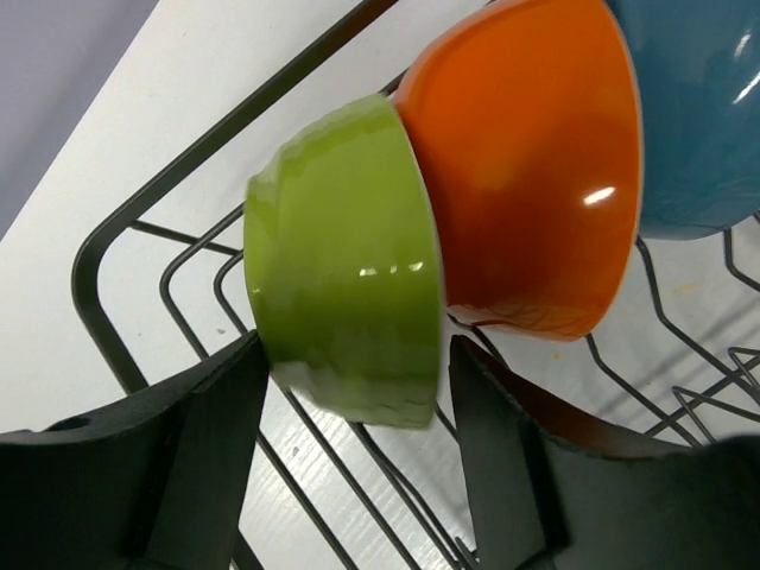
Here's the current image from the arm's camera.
* **the red-orange bowl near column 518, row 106 vs the dish rack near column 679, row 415 gripper proximity:** red-orange bowl
